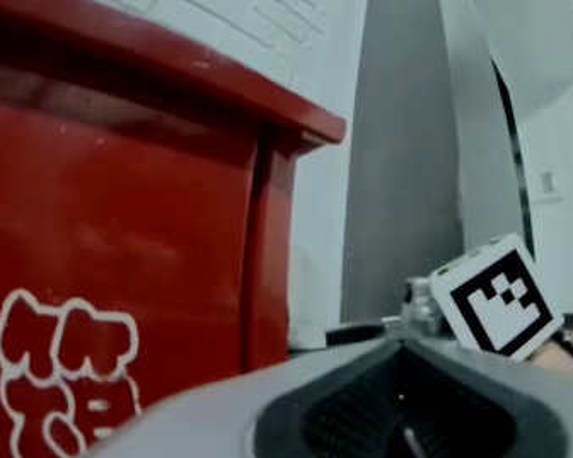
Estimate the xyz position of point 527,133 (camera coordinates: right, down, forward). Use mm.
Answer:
(2230, -948, 1621)

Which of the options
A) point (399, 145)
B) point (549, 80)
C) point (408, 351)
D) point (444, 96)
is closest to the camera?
point (408, 351)

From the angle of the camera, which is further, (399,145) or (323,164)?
(323,164)

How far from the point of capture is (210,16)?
0.333 metres

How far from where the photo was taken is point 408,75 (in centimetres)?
32.7

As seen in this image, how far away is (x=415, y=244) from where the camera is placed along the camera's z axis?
0.906 ft

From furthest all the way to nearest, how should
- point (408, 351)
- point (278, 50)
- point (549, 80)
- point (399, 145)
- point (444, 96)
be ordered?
point (549, 80) → point (278, 50) → point (399, 145) → point (444, 96) → point (408, 351)

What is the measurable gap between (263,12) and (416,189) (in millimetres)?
398

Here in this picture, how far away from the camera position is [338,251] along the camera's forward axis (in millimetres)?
382

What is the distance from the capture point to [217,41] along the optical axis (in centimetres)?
33.9

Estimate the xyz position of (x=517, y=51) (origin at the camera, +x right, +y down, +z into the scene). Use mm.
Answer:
(1849, -1599, 1308)

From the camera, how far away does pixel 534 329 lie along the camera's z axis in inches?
3.63

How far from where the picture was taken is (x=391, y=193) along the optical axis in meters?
0.320

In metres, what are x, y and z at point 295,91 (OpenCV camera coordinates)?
(0.004, -0.226, 0.402)

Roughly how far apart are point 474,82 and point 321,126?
16.14 inches

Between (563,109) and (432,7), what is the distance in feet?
8.466

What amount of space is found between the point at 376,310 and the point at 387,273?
0.170ft

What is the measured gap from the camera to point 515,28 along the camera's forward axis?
1137 mm

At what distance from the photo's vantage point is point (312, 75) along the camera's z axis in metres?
0.424

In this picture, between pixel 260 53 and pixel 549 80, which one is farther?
pixel 549 80

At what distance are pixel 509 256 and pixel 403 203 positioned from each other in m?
0.206

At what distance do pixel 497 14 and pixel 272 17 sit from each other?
215.2 centimetres

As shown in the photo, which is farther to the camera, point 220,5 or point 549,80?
point 549,80
